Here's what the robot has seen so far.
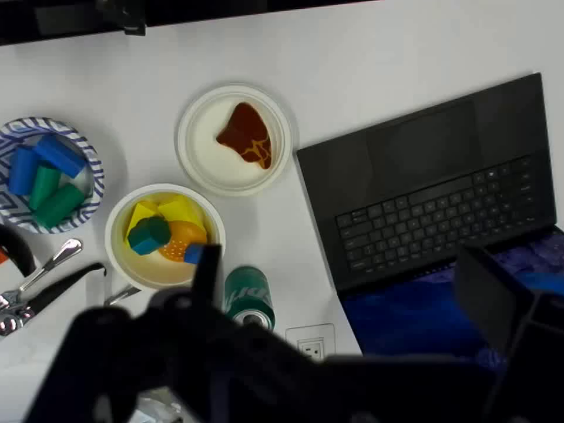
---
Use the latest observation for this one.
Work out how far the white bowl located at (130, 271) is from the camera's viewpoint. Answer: About 573 millimeters
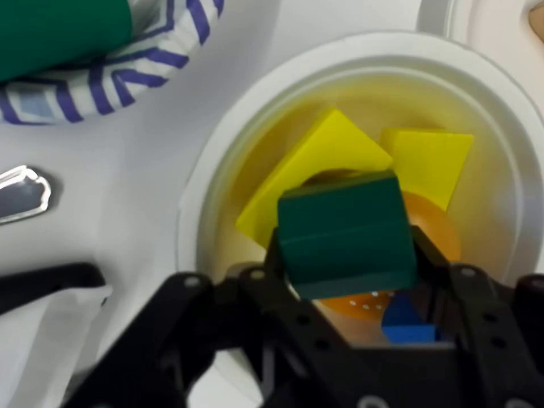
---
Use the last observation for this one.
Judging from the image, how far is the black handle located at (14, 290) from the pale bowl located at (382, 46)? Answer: About 182 millimeters
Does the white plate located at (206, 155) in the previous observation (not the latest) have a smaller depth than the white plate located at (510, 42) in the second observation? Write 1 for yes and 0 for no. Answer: 0
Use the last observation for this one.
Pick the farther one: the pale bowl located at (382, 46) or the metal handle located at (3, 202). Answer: The metal handle
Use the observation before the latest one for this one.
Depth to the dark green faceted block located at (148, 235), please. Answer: About 537 millimeters
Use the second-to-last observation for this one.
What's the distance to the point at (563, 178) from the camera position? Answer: About 674 millimeters
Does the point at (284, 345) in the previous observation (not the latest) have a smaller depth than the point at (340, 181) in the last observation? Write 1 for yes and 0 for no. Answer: 1
